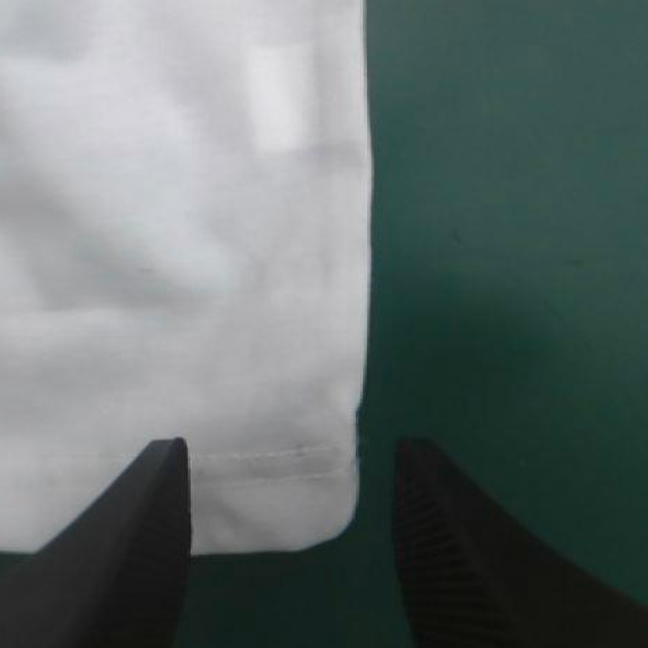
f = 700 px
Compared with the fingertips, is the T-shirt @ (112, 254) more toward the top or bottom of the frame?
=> Top
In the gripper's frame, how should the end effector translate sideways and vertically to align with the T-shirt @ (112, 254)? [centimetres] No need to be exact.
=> Left: 4 centimetres / up: 3 centimetres
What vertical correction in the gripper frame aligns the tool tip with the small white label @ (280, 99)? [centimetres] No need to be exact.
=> Up: 6 centimetres
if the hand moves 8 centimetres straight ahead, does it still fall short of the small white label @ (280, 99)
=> No
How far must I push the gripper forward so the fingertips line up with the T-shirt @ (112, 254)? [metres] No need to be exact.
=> 0.03 metres
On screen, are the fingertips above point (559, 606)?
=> Yes
